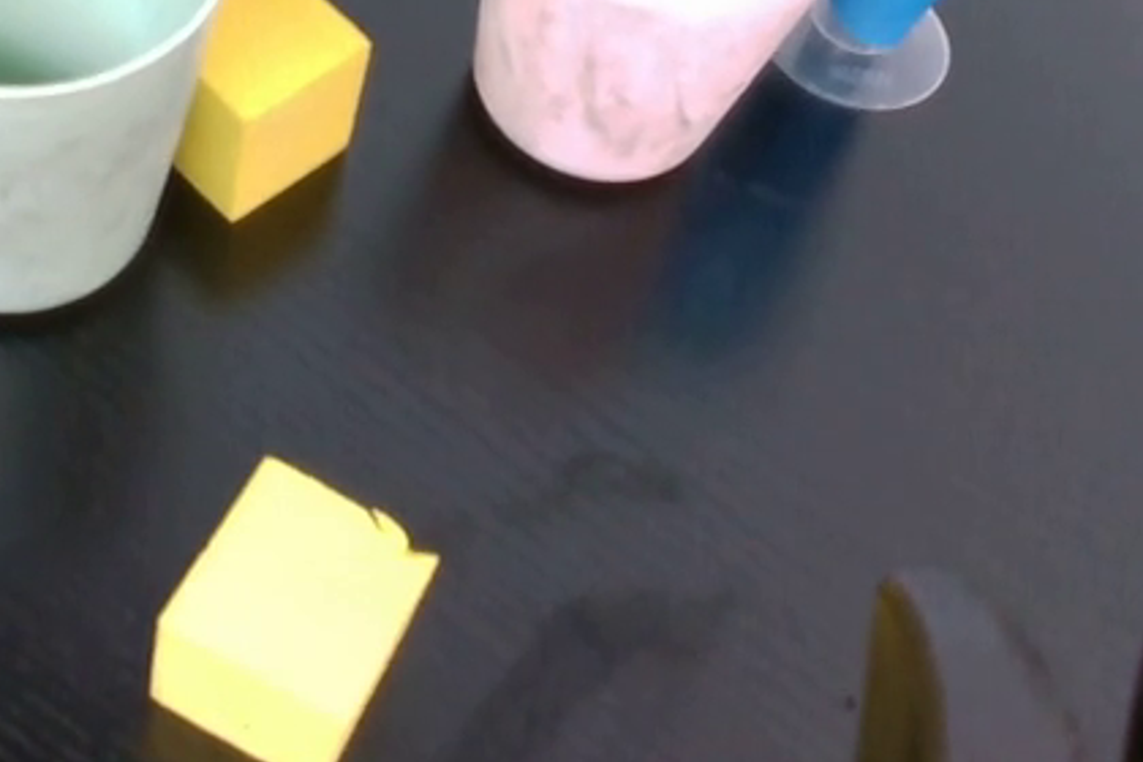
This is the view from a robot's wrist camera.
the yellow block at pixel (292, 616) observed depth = 27.8 cm
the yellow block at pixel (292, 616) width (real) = 3.7 cm
